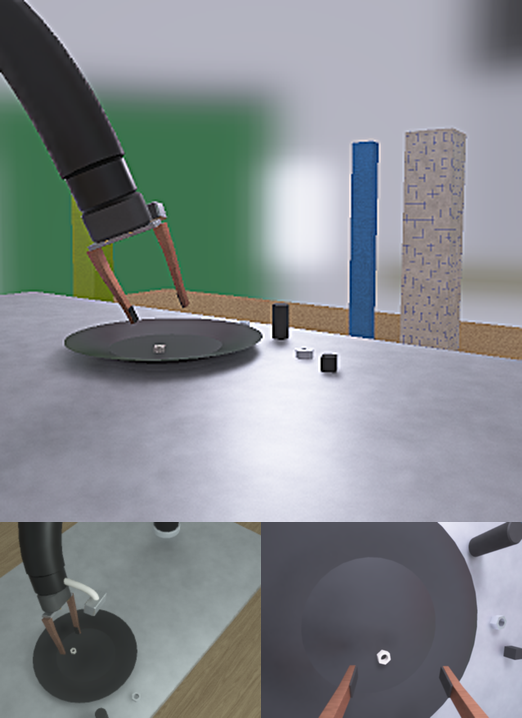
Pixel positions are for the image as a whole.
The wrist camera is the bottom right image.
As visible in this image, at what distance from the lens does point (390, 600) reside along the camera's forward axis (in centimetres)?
16.4

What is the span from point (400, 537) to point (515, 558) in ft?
0.647

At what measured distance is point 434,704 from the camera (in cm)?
18.7

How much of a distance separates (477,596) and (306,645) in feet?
0.730

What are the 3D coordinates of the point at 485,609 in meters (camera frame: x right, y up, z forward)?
(0.139, 0.015, 0.221)

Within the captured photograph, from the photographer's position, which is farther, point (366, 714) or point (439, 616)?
point (439, 616)

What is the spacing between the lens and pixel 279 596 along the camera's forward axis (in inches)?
4.91

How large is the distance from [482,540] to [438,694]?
0.195 metres

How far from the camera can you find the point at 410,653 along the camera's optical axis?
18.1 centimetres

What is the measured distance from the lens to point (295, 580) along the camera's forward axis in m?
0.129

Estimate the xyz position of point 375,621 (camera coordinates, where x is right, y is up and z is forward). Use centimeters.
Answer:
(-1.7, -0.2, 16.2)

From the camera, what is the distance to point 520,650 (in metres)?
0.233

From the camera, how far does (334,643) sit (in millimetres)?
150

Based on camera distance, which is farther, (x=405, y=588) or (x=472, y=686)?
(x=472, y=686)

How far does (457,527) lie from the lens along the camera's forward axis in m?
0.189

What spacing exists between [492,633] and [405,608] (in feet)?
0.515

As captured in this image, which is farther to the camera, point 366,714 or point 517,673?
point 517,673

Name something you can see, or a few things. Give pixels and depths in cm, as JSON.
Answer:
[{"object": "cylinder", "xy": [496, 539], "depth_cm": 16.3}, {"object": "cube", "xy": [513, 652], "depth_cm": 23.3}, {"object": "nut", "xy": [386, 659], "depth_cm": 16.7}, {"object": "plate", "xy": [361, 614], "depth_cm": 15.6}]
